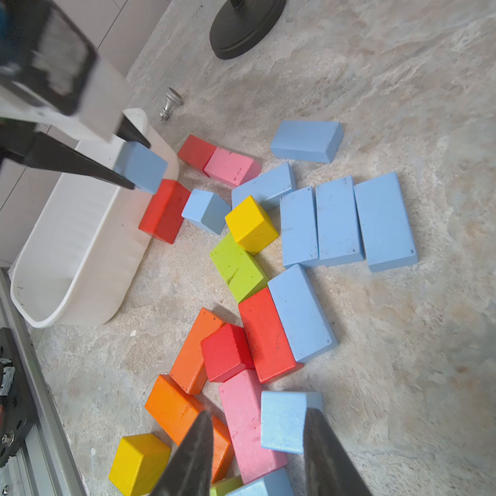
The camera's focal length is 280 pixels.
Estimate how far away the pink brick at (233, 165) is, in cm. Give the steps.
Physical span ~ 3.2 cm
Opposite edges: (225, 183), (239, 154)
Apparent span = sqrt((239 - 225)**2 + (183 - 154)**2) = 32 px
Distance from the camera = focal length * physical span / apparent span = 280 * 3.2 / 32 = 28.0 cm
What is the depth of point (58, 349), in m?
0.372
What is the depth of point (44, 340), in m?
0.398
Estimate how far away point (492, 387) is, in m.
0.145
